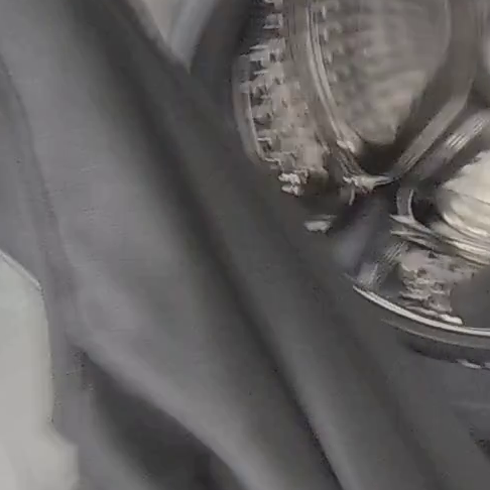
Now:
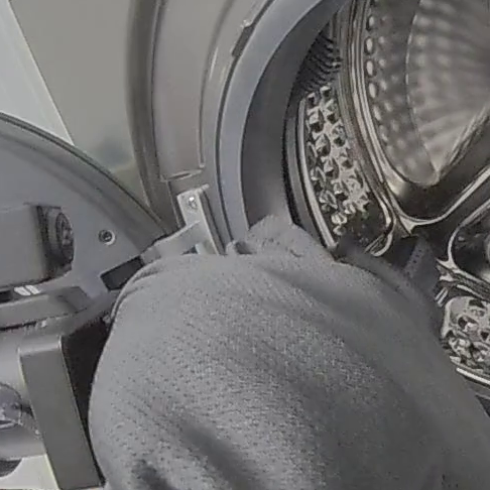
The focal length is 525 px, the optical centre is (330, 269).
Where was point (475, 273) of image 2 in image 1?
[429, 226]
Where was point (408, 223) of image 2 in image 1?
[367, 181]
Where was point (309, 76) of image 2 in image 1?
[251, 38]
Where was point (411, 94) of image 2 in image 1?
[363, 54]
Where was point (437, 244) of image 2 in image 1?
[391, 198]
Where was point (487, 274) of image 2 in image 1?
[440, 226]
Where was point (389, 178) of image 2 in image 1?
[346, 137]
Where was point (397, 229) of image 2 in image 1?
[356, 187]
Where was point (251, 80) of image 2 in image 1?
[190, 38]
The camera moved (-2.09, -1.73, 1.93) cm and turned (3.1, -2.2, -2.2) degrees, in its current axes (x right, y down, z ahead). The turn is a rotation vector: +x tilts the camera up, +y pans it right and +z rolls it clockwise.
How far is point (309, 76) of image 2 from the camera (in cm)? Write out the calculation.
In image 1: (251, 38)
Lens distortion: too large to triangulate
Estimated depth ≈ 29.7 cm
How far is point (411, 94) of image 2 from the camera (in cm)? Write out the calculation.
In image 1: (363, 54)
Lens distortion: too large to triangulate
Estimated depth ≈ 53.6 cm
